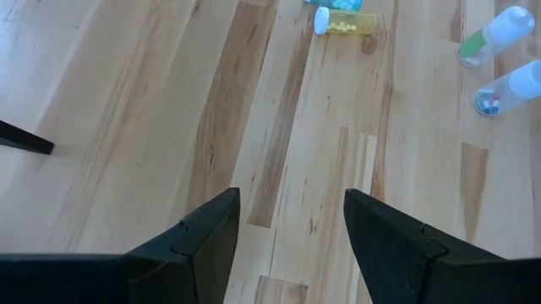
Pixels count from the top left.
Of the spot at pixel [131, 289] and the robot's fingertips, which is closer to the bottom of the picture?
The spot at pixel [131, 289]
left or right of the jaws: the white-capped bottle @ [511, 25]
Right
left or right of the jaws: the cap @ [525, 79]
Right
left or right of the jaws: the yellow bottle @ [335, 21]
Right
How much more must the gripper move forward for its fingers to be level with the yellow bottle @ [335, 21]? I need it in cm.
23.6 cm
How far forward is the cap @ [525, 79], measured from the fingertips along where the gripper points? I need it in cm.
16.4 cm
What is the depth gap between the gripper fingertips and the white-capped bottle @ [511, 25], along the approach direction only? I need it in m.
0.190 m
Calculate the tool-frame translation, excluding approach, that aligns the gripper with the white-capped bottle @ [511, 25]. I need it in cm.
Right: 21.8 cm and up: 8.2 cm
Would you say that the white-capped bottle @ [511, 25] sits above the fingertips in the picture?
Yes
